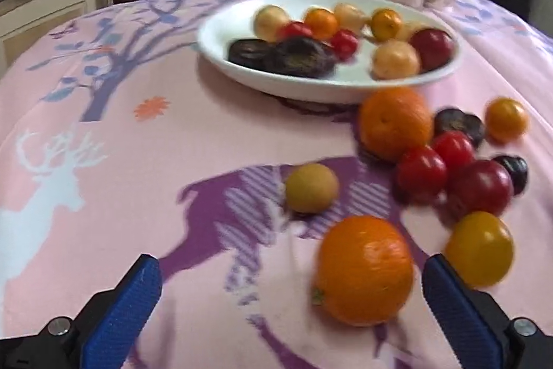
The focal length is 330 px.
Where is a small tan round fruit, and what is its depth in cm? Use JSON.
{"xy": [311, 186], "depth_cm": 16.7}
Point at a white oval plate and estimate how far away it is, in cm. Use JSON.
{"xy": [322, 87], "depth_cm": 20.7}
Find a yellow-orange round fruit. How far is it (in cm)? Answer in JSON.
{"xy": [478, 248], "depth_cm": 12.6}
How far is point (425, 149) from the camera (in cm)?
17.5
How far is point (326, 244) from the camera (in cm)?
13.0
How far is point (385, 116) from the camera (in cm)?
18.3
